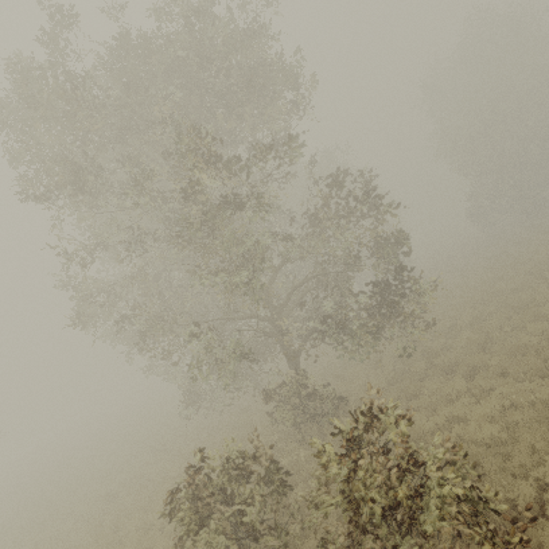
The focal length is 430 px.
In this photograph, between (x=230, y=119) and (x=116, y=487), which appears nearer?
(x=230, y=119)

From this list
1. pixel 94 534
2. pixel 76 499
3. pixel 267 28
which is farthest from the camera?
pixel 76 499

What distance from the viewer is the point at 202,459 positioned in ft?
29.1

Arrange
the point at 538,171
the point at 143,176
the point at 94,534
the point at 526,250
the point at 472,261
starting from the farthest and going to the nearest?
1. the point at 538,171
2. the point at 472,261
3. the point at 526,250
4. the point at 94,534
5. the point at 143,176

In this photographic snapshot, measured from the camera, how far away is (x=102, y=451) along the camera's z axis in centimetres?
3069

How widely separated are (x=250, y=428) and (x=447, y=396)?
29.7 feet

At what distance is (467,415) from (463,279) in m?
19.0

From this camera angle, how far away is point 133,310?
16553 mm

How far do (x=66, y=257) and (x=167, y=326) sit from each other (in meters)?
4.38

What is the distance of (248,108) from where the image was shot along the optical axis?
15489 millimetres

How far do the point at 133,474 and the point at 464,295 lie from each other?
1984 cm

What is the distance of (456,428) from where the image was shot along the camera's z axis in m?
10.6

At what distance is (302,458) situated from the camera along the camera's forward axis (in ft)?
44.3

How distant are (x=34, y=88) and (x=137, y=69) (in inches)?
151

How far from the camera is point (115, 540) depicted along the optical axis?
585 inches

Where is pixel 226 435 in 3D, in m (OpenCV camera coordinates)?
(-2.28, 7.42, 20.28)

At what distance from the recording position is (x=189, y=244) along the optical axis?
14432mm

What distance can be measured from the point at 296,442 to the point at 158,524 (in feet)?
17.4

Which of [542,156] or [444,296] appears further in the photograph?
[542,156]

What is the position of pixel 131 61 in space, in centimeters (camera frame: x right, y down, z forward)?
(-558, -829, 1612)

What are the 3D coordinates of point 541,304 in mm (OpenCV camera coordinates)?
(9959, 1086, 16616)

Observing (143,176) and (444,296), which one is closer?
(143,176)
